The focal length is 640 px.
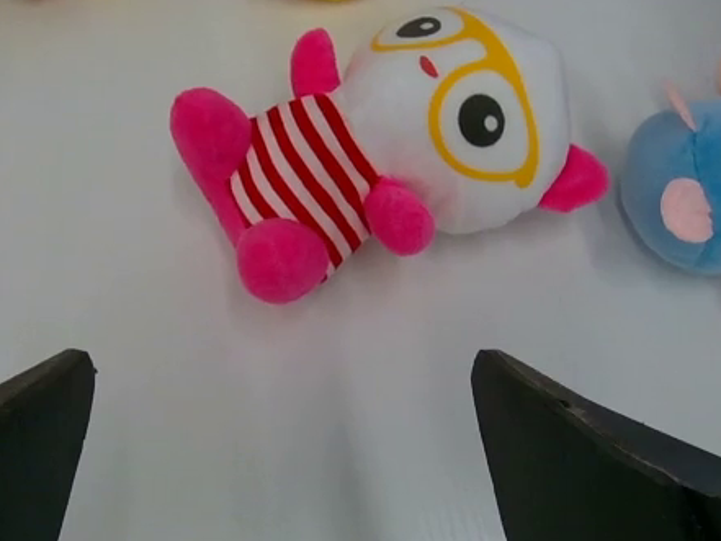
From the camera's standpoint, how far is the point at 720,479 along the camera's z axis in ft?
0.268

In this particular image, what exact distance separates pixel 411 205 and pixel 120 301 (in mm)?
159

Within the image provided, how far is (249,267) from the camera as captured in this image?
27.3 cm

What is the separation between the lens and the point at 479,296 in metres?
0.328

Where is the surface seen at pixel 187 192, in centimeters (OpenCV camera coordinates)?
(-9.8, -4.4, 35.4)

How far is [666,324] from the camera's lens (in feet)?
1.065

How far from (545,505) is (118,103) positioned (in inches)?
14.03

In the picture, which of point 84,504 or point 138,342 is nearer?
point 84,504

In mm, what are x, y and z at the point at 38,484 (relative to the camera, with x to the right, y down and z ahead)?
(-59, 39, 111)

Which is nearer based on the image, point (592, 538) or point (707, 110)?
point (592, 538)

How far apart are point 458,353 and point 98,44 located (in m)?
0.303

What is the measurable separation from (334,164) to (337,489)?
145 millimetres

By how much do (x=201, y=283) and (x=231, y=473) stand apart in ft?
0.323

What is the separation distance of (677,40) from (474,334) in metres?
0.238

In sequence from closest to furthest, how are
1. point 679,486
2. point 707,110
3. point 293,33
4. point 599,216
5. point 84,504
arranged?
point 679,486 → point 84,504 → point 707,110 → point 599,216 → point 293,33

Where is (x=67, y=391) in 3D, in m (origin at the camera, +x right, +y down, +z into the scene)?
(-0.060, 0.025, 0.126)

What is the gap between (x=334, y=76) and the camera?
12.07 inches

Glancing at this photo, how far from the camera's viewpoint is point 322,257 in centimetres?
28.5

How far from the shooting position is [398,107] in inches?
11.00

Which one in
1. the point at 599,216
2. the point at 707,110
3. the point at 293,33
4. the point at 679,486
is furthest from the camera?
the point at 293,33

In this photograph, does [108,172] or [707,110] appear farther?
[108,172]

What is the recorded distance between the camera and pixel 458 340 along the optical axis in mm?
317

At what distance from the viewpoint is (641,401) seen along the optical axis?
306mm
